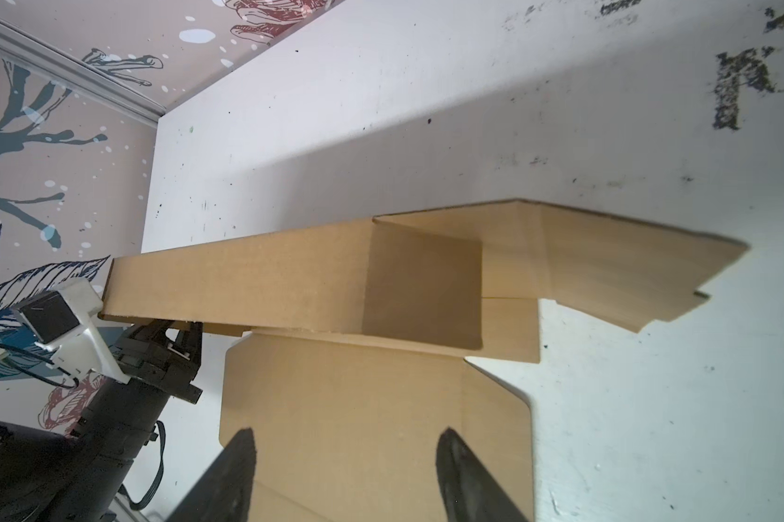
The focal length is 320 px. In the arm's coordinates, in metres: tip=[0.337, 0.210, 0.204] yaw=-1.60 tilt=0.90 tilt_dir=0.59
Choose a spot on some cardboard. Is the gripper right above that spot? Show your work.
Cardboard: pixel (349, 410)
Where the gripper would land: (489, 380)
Gap right in the image ~ -0.135 m
Gap up in the image ~ -0.035 m
Image right, in the arm's axes = (cos(yaw), sin(yaw)) = (cos(-1.60), sin(-1.60)) = (-0.029, -1.000)
Image up, in the arm's axes = (-sin(yaw), cos(yaw)) = (1.000, -0.029)
Move = gap right * image right + gap up * image up = -0.135 * (-0.029, -1.000) + (-0.035) * (1.000, -0.029) = (-0.031, 0.136) m
New position = tip + move = (0.337, 0.210) + (-0.031, 0.136) = (0.306, 0.346) m
Distance to move = sqrt((-0.031)**2 + 0.136**2) = 0.139 m
Lined up (within 0.02 m)? 0.139 >= 0.02, so no
